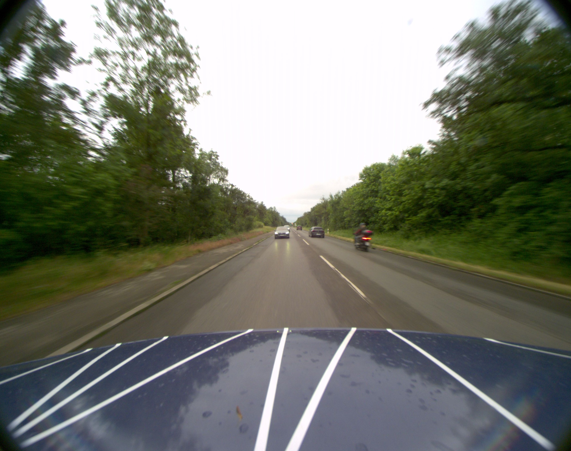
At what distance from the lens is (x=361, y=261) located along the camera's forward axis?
927 cm

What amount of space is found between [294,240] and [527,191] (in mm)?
16028

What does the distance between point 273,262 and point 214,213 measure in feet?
26.8

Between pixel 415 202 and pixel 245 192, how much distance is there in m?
26.7

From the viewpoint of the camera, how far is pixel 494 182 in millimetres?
9388

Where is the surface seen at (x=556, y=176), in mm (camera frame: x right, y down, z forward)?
(11895, -2262, 8844)

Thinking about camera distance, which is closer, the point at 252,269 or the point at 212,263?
the point at 252,269

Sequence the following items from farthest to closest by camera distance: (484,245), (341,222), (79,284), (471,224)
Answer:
1. (341,222)
2. (471,224)
3. (484,245)
4. (79,284)

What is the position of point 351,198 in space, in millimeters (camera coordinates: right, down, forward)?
(8937, -4037, 27867)

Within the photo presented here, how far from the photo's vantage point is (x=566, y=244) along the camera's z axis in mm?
6308

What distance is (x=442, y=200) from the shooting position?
13.0m

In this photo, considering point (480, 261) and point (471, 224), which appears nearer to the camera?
point (480, 261)

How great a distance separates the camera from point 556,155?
8.43m

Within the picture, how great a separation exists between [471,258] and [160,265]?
13.6m

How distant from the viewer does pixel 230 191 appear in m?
33.0

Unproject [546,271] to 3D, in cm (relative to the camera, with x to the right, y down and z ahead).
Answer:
(839, 140, 647)

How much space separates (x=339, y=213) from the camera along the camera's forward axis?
36530mm

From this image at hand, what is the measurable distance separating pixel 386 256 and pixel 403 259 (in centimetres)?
91

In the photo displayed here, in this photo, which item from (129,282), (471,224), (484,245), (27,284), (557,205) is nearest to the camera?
(27,284)

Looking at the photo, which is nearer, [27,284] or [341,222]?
[27,284]

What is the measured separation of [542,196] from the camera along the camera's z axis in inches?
332

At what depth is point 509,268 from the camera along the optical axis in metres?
7.37

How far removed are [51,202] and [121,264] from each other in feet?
8.28
